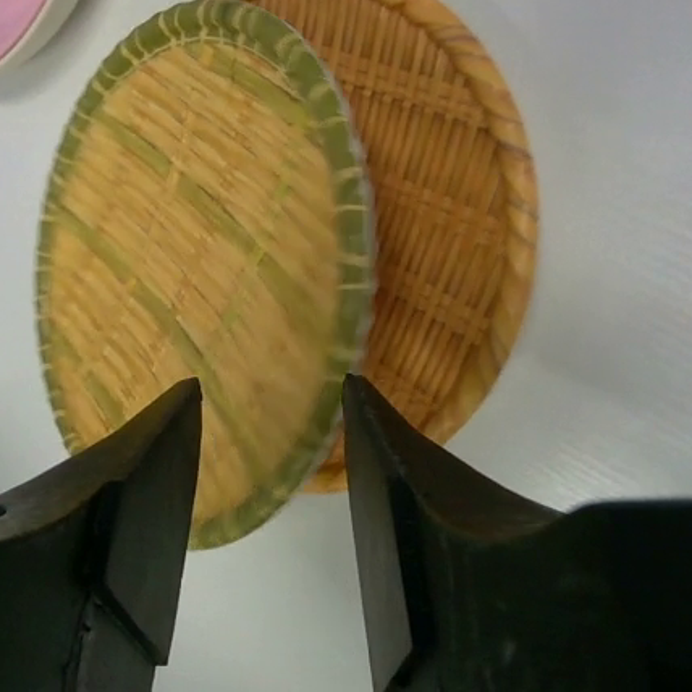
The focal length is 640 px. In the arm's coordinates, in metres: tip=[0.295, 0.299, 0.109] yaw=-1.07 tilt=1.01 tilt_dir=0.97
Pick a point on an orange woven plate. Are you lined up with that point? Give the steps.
Orange woven plate: pixel (461, 175)
Spot straight below the gripper: (389, 366)
Gap right in the image ≈ 0.024 m
Gap up in the image ≈ 0.055 m
Image right, in the arm's axes = (cos(yaw), sin(yaw)) = (cos(-1.07), sin(-1.07)) = (0.480, -0.877)
Image up, in the arm's axes = (-sin(yaw), cos(yaw)) = (0.877, 0.480)
Move = gap right × image right + gap up × image up = 0.024 × (0.480, -0.877) + 0.055 × (0.877, 0.480) = (0.060, 0.005) m
Target = tip + move = (0.295, 0.299) + (0.060, 0.005) = (0.355, 0.304) m
Distance to move = √(0.060² + 0.005²) = 0.060 m
Lined up (within 0.02 m)? 0.060 ≥ 0.02, so no
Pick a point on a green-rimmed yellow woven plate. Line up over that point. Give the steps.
Green-rimmed yellow woven plate: pixel (196, 240)
Spot straight below the gripper: (389, 366)
Gap right in the image ≈ -0.063 m
Gap up in the image ≈ 0.041 m
Image right, in the arm's axes = (cos(yaw), sin(yaw)) = (cos(-1.07), sin(-1.07)) = (0.480, -0.877)
Image up, in the arm's axes = (-sin(yaw), cos(yaw)) = (0.877, 0.480)
Move = gap right × image right + gap up × image up = -0.063 × (0.480, -0.877) + 0.041 × (0.877, 0.480) = (0.006, 0.075) m
Target = tip + move = (0.295, 0.299) + (0.006, 0.075) = (0.301, 0.374) m
Distance to move = √(0.006² + 0.075²) = 0.075 m
Lined up before moving (within 0.02 m)? 0.075 ≥ 0.02, so no
